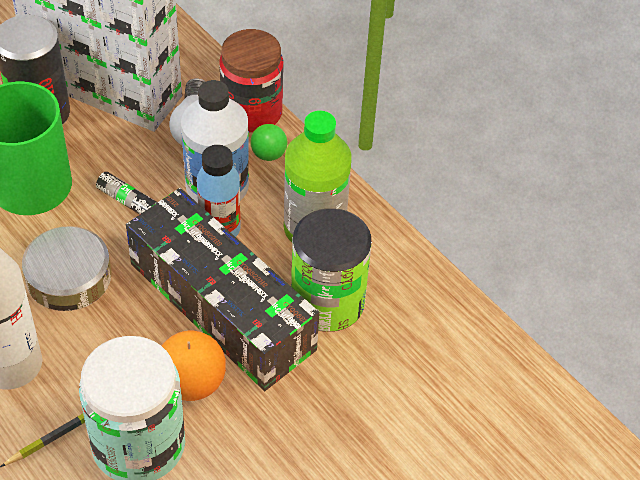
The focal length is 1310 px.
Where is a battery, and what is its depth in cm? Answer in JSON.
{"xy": [124, 193], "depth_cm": 136.0}
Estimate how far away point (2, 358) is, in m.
1.194
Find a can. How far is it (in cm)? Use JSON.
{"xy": [33, 56], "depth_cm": 133.5}
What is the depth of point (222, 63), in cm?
138.9
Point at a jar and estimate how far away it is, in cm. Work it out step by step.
Position in the image: (133, 409)
Opposite edges: (83, 413), (181, 403)
Apparent size = sqrt((181 - 83)^2 + (413 - 403)^2) = 99 px
Real size: about 8.4 cm
Distance = focal length * real size / apparent size = 1310 * 8.4 / 99 = 111.2 cm
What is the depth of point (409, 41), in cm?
276.9
